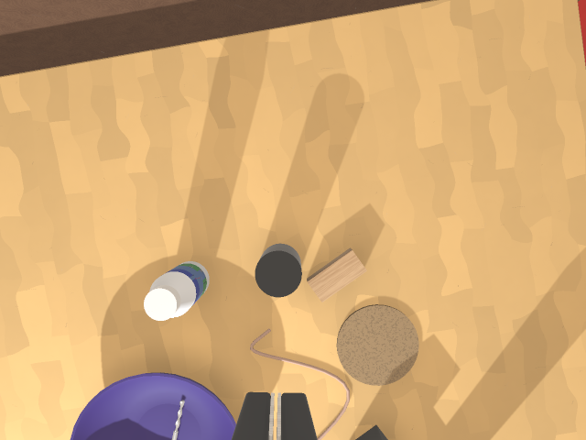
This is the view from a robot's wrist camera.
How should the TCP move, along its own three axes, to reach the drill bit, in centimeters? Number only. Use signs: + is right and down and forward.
-12.0, 19.1, 33.4
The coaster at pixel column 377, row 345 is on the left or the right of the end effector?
right
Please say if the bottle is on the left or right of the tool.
left
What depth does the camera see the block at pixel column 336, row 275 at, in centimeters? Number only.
45.4
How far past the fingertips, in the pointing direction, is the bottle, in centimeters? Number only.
24.6
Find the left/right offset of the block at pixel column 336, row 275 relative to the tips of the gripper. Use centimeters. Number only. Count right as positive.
6.3
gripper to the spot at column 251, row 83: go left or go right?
left
